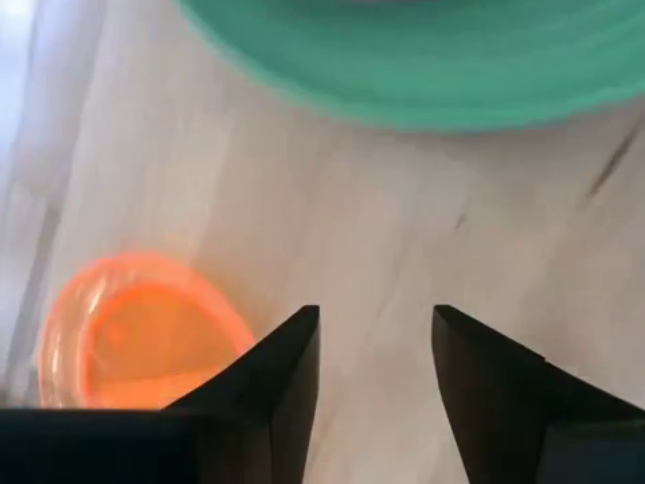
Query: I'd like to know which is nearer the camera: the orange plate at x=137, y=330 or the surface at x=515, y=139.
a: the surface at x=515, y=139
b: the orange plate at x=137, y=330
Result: a
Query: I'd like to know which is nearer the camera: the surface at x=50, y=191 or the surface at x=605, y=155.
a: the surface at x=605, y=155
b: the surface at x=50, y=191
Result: a
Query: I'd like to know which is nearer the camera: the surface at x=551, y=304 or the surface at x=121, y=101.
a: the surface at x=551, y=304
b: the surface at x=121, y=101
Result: a
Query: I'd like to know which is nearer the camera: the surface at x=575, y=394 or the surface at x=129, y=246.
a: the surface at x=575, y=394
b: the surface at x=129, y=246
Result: a
